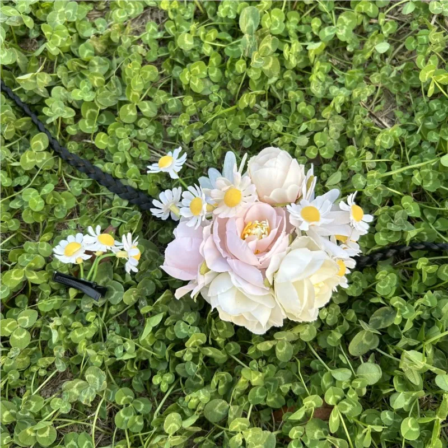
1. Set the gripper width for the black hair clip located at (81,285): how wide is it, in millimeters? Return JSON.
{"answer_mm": 9}
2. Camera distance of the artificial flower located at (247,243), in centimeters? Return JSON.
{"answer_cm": 39.5}
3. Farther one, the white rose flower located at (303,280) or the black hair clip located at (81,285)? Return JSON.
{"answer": "black hair clip"}
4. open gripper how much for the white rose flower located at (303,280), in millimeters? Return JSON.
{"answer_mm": 46}
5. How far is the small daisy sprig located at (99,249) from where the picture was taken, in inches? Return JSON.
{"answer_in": 17.3}
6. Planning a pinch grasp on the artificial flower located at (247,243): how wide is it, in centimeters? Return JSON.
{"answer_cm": 6.1}
